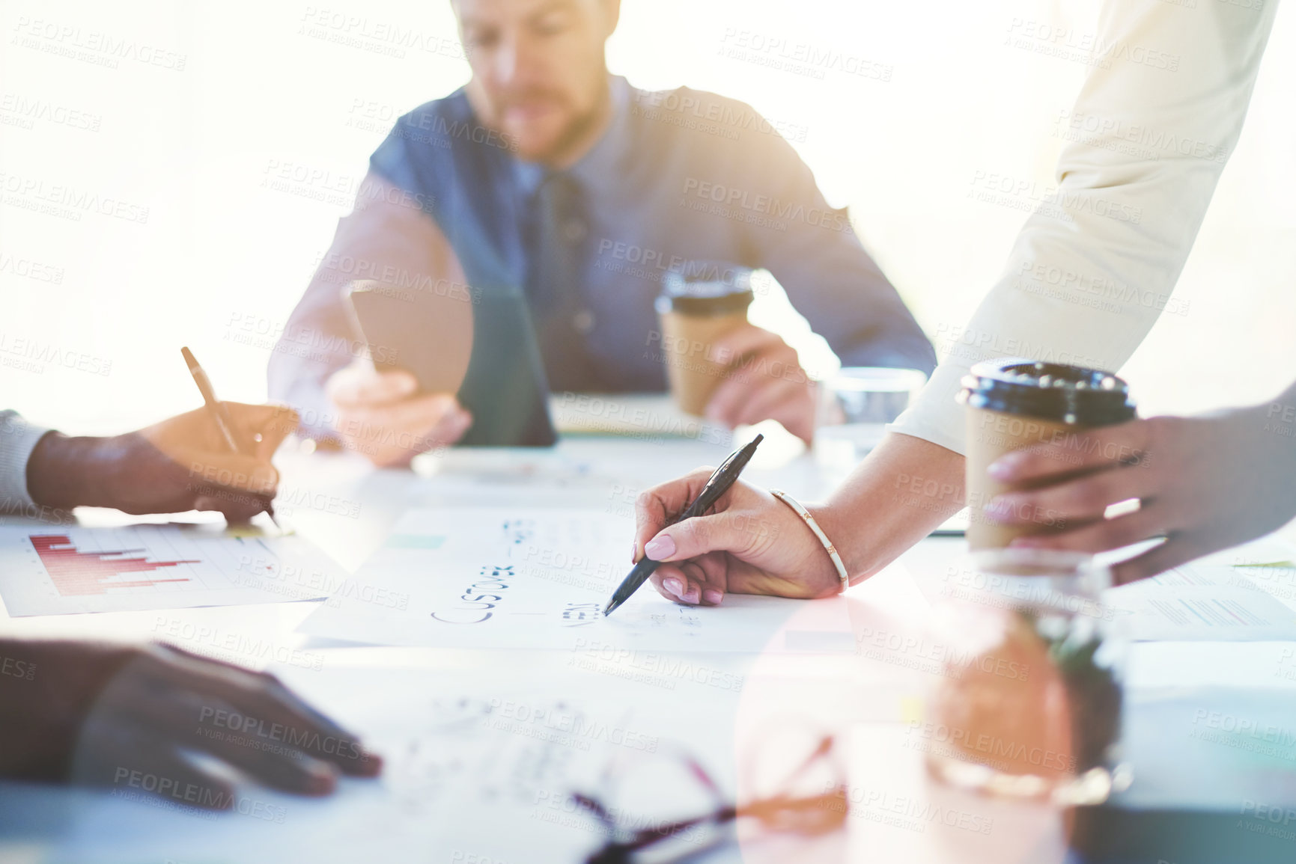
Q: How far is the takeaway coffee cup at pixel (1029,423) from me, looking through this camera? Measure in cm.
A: Depth: 50.4 cm.
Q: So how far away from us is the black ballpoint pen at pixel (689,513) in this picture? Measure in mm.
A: It's 624 mm away.
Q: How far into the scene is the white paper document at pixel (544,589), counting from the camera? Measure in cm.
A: Maybe 63.1 cm.
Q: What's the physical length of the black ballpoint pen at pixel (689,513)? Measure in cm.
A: It's 13.6 cm long.
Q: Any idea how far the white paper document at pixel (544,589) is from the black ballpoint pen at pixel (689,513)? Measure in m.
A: 0.094 m or so.
